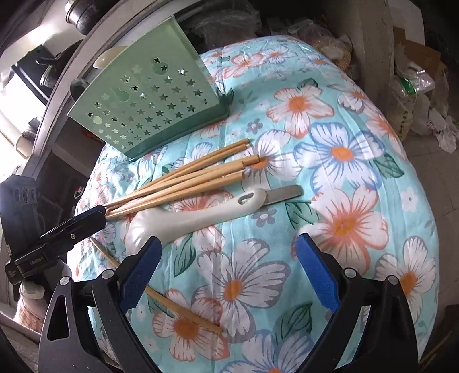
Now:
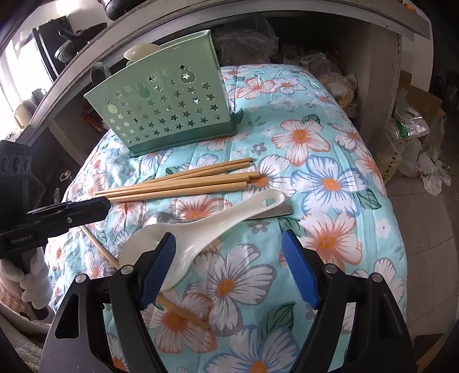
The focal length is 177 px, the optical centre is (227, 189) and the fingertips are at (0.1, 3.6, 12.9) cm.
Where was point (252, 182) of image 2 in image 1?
[251, 166]
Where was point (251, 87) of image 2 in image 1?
[237, 64]
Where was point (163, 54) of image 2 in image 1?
[129, 53]
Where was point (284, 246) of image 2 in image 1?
[299, 248]
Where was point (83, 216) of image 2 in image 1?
[84, 230]
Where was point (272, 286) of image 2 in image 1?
[286, 285]
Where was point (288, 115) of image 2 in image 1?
[281, 84]
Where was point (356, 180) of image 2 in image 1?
[371, 145]
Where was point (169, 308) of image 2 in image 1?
[179, 315]
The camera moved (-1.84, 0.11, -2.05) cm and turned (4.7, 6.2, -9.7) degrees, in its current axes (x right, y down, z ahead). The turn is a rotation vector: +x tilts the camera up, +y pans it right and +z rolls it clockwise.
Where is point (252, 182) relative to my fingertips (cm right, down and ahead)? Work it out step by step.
Same point in image 1: (251, 166)
Lens distortion: small
With the camera's turn undone = (251, 166) rotated by (-4.7, -6.2, 9.7) degrees = (234, 183)
Shift in x = 234 - 252 = -18 px
Pixels from centre = 234 - 227 = 7 px
Depth = (focal length * move right - pixels from centre * move ahead) / shift = (177 * (-1.84) - 7 * (-2.05)) / (-18) = (-325.68 - (-14.35)) / (-18) = -311.33 / (-18) = 17.3 cm
Right of the camera = (x - centre x) * depth / focal length = (252 - 227) * 17.3 / 177 = 2.4 cm
Down from the camera = (y - centre y) * depth / focal length = (182 - 189) * 17.3 / 177 = -0.7 cm
Offset = (right, down, depth) - fingertips = (2.4, -0.7, 17.3) - (0.1, 3.6, 12.9) = (2.3, -4.3, 4.4) cm
Between the fingers? no
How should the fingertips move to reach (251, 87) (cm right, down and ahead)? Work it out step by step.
Same point in image 1: (237, 64)
Lens distortion: too large to triangulate
Estimated depth ~ 27.1 cm
Right of the camera ~ 4.2 cm
Down from the camera ~ -17.9 cm
Offset = (right, down, depth) - fingertips = (4.2, -17.9, 27.1) - (0.1, 3.6, 12.9) = (4.1, -21.5, 14.2) cm
Between the fingers? no
